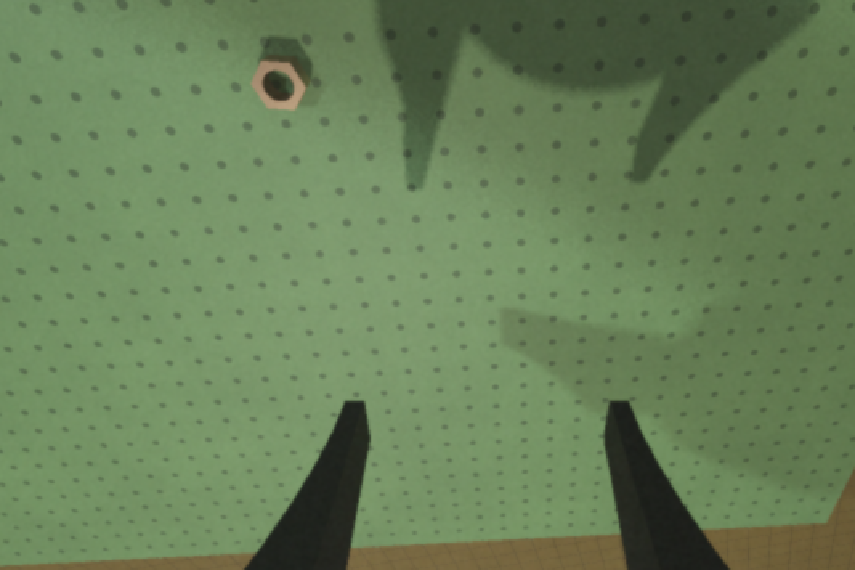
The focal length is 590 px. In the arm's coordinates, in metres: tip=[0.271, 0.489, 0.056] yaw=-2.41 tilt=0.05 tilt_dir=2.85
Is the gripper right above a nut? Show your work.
Nut: pixel (270, 90)
Going straight down, the gripper lands at: (481, 277)
Error right in the image: about -0.059 m
Error up in the image: about 0.068 m
Image right, in the arm's axes = (cos(yaw), sin(yaw)) = (cos(-2.41), sin(-2.41)) = (-0.744, -0.668)
Image up, in the arm's axes = (-sin(yaw), cos(yaw)) = (0.668, -0.744)
Move = error right * image right + error up * image up = -0.059 * (-0.744, -0.668) + 0.068 * (0.668, -0.744) = (0.089, -0.011) m
New position = tip + move = (0.271, 0.489) + (0.089, -0.011) = (0.360, 0.478) m
Distance to move = sqrt(0.089^2 + (-0.011)^2) = 0.090 m
Lined up (within 0.02 m)? 0.090 >= 0.02, so no
